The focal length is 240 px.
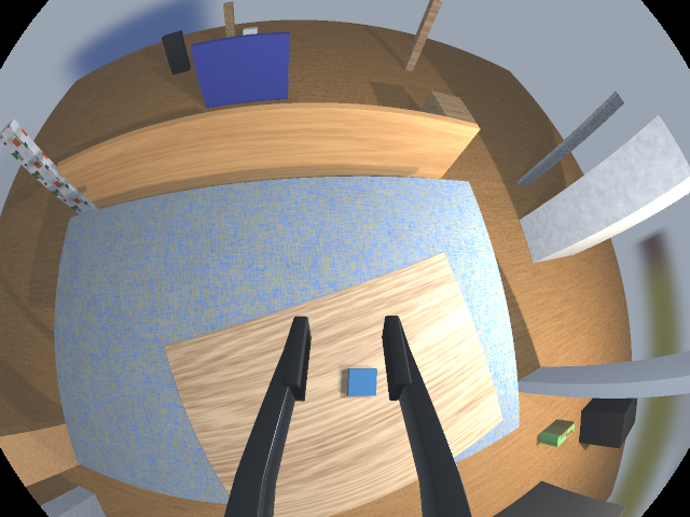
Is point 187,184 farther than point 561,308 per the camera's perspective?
No

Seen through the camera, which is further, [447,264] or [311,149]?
[311,149]

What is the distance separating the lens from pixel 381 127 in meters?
0.500

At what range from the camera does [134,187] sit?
0.490m

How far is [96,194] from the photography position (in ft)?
1.452

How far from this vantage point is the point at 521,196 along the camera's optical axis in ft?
6.093

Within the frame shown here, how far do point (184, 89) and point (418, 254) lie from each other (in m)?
2.670

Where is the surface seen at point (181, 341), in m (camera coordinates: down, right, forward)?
(0.149, -0.292, 0.352)

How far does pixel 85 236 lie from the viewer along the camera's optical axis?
0.360 meters

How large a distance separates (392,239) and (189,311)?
0.416 m

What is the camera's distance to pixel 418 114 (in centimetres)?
47.2

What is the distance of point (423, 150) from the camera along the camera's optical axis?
0.589 metres

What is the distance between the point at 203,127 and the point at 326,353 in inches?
20.02

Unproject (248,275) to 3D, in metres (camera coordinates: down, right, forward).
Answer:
(0.030, -0.173, 0.414)

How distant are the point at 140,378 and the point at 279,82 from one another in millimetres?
2042

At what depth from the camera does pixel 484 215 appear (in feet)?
5.464

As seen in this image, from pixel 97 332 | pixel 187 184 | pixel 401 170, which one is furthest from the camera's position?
pixel 401 170
